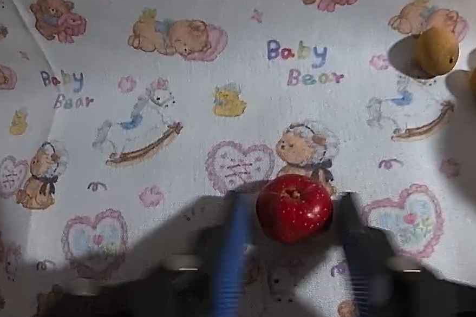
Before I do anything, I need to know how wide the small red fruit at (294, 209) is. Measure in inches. 1.1 in
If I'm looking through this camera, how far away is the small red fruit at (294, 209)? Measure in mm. 112 mm
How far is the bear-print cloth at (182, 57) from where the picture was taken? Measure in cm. 16.0 cm
